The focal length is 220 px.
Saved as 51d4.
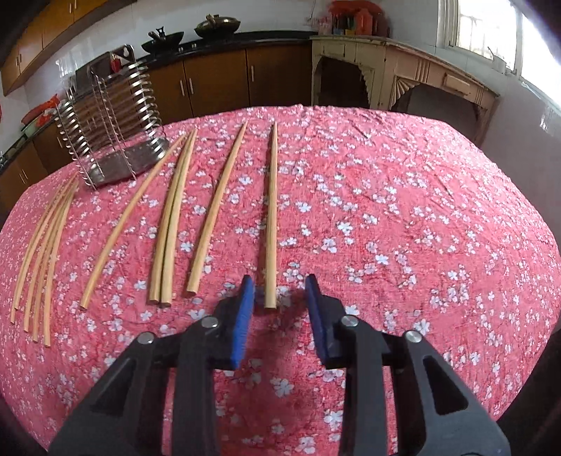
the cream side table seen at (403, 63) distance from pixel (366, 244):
27.9 inches
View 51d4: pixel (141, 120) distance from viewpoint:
7.5 inches
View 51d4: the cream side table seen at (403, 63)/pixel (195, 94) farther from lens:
Pixel (195, 94)
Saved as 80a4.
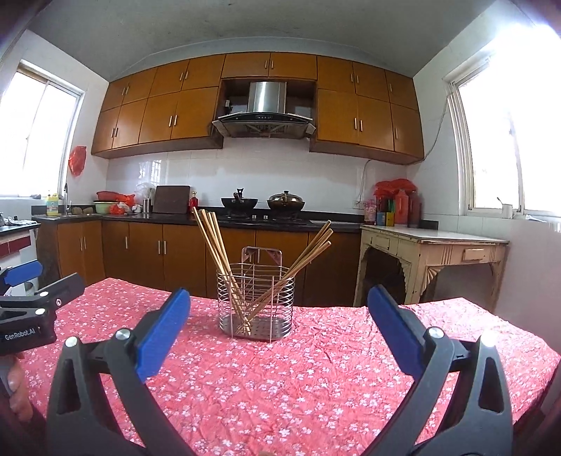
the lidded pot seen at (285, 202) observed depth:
68.1 inches
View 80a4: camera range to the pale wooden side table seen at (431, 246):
29.5 inches
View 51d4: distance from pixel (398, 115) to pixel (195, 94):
48.3 inches
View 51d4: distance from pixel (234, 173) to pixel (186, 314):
5.7 inches
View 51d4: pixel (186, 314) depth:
4.7 inches
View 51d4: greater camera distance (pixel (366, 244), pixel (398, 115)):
Pixel (398, 115)
